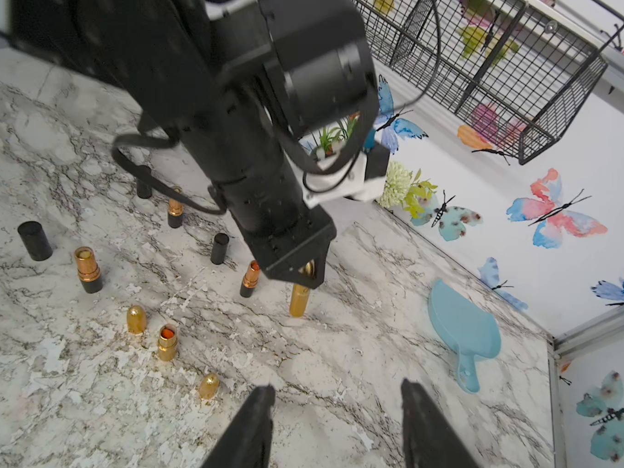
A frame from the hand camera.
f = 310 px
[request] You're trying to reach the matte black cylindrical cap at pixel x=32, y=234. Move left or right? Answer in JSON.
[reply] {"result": "left"}
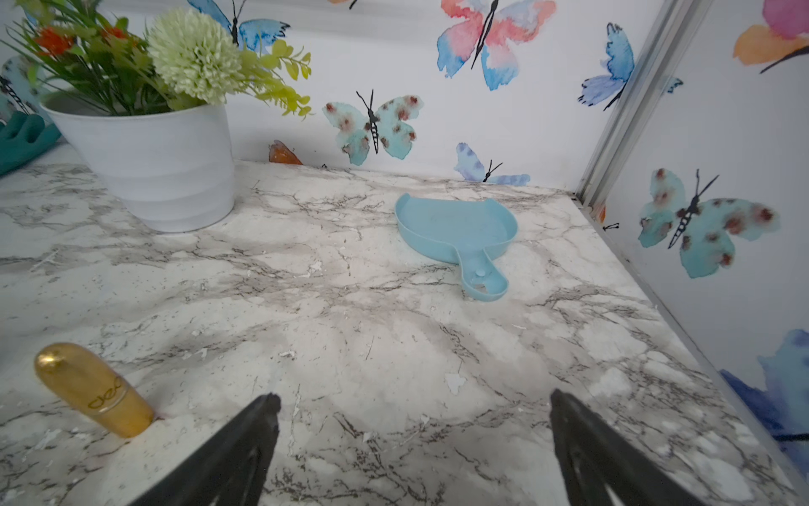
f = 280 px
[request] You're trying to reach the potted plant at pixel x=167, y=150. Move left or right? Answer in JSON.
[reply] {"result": "left"}
